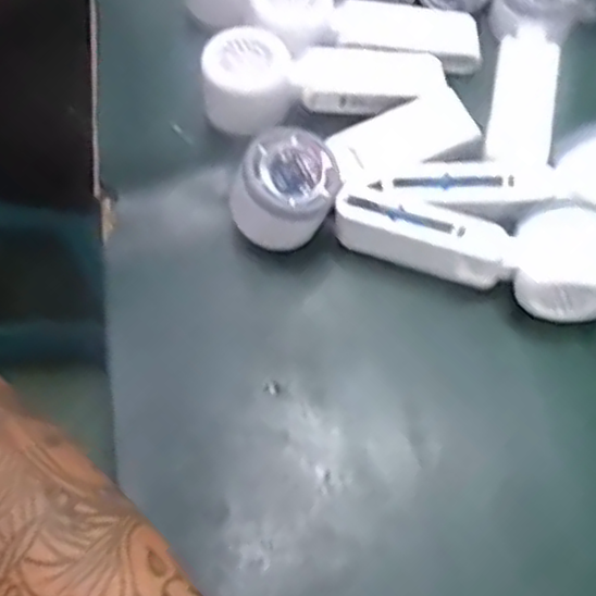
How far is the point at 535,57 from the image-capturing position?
0.51 meters

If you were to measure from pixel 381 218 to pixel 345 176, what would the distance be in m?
0.04

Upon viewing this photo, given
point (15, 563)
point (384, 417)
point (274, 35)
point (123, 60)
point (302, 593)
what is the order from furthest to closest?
point (123, 60)
point (274, 35)
point (384, 417)
point (302, 593)
point (15, 563)

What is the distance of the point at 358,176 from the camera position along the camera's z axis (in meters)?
0.47

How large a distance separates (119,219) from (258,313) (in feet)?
0.36

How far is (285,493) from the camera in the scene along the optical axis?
41.3 centimetres

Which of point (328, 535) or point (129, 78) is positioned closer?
point (328, 535)

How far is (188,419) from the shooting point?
1.400 ft

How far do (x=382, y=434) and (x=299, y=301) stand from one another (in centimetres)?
9.3

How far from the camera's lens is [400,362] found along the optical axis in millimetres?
451

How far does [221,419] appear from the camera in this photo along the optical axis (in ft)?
1.41

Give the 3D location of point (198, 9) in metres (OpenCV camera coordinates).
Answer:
(-0.072, -0.208, 0.534)

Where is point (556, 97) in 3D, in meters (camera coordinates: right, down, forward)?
(0.173, -0.135, 0.499)

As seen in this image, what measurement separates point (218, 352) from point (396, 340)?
107mm

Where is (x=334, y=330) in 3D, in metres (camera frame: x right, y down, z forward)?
(0.022, 0.018, 0.458)

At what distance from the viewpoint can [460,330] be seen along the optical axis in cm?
45.9

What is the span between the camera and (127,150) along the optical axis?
50.3cm

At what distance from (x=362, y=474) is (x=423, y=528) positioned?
0.138 feet

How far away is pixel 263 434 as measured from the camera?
1.410ft

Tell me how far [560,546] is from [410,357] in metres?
0.13

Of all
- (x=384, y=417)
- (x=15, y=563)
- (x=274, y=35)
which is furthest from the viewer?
(x=274, y=35)

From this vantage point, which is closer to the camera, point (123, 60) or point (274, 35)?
point (274, 35)

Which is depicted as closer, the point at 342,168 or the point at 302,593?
the point at 302,593
